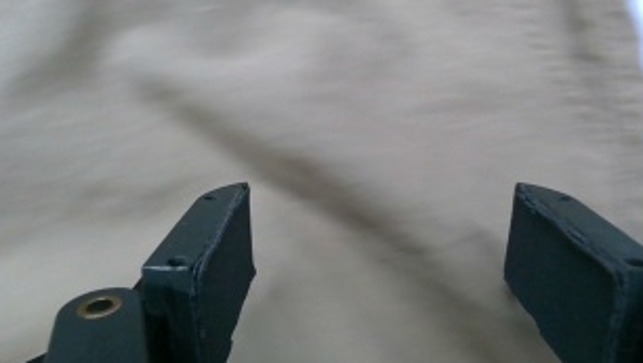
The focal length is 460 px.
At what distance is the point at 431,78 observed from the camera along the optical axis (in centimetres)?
16.8

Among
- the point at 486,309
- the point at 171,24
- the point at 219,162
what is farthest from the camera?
the point at 171,24

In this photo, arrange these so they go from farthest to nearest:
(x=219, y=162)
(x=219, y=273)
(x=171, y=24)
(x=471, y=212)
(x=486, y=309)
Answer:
(x=171, y=24) → (x=219, y=162) → (x=471, y=212) → (x=486, y=309) → (x=219, y=273)

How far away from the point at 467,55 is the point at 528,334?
0.11 meters

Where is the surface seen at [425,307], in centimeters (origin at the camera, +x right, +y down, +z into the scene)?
(2.5, 3.0, 10.9)

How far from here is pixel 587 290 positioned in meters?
0.07

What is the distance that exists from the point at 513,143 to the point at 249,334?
10.5cm

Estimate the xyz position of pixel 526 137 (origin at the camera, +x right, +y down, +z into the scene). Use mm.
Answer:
(70, -15, 153)

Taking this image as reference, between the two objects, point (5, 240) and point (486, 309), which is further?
point (5, 240)

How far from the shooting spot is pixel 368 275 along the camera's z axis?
0.13 metres

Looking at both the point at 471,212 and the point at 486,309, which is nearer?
the point at 486,309

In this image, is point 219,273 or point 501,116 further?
point 501,116

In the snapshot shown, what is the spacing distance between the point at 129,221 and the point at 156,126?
0.120 ft

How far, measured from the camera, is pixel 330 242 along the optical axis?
5.50 inches

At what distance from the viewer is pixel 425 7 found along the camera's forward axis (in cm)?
18.7

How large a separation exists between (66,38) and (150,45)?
0.04 meters

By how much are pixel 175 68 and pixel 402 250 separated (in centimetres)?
11.1

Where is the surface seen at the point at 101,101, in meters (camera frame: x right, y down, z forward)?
(-0.081, -0.029, 0.171)

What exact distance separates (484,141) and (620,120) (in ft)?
0.16

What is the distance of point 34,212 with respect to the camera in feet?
0.49

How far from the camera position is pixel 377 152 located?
15.3 centimetres

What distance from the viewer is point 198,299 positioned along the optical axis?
0.228 ft

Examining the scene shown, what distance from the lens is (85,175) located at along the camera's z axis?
15.6cm
